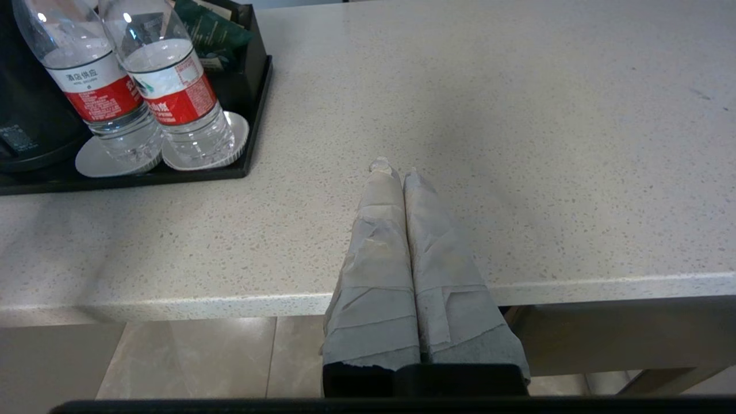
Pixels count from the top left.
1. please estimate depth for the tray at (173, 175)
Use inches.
Estimated at 14.1 in.
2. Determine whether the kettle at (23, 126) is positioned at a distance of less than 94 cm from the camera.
Yes
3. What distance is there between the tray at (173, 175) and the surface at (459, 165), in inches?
I get 10.9 in.
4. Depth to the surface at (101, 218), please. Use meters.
I'd say 0.334 m.
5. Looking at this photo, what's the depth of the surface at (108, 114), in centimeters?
36.4 cm, roughly.
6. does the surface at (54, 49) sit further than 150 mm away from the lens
Yes
